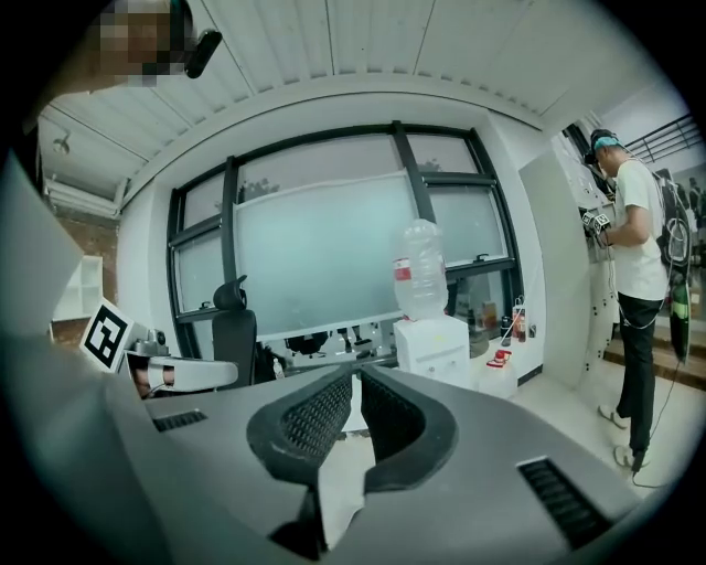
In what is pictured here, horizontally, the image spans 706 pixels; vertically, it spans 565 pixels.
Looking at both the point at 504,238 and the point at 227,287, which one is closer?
the point at 227,287

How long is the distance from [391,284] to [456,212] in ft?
2.994

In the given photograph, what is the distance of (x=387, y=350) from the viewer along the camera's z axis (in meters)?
1.467

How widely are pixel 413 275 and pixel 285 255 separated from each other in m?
1.052

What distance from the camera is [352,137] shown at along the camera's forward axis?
4.364 feet

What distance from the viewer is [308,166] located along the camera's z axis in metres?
1.323

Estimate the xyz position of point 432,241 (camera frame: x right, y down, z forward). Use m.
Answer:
(0.337, -0.188, 0.681)

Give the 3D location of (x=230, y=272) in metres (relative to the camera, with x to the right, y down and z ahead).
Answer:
(-1.077, -0.102, 1.218)

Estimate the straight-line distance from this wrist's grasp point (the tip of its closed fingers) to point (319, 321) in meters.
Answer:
1.288

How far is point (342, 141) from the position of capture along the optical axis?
132.8 cm

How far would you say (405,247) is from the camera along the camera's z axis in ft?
2.381

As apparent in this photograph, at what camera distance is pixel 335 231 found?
1320 mm

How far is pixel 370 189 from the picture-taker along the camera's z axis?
52.06 inches

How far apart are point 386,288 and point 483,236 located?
107.9cm

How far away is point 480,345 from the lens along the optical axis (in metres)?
1.078

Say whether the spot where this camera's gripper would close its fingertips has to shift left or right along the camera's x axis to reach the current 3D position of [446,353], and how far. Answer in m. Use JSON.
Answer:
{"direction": "right", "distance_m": 0.413}

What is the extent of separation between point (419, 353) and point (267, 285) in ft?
4.107

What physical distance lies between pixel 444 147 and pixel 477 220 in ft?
2.891

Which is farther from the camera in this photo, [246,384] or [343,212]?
[343,212]

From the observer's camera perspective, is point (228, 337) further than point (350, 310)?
No

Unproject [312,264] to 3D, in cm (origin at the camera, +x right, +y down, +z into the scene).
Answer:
(-35.4, -16.0, 132.0)

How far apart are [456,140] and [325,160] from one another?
4.884 feet

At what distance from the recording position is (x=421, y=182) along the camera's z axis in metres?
1.229

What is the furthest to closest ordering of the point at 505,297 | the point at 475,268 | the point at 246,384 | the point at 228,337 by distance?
the point at 505,297
the point at 475,268
the point at 228,337
the point at 246,384

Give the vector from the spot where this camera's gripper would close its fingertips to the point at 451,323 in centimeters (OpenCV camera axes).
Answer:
(43.9, 12.8, 57.8)

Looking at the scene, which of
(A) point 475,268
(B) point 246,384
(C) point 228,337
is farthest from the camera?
(A) point 475,268

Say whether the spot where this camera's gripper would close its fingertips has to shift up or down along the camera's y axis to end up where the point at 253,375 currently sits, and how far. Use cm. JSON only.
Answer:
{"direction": "down", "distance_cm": 34.4}
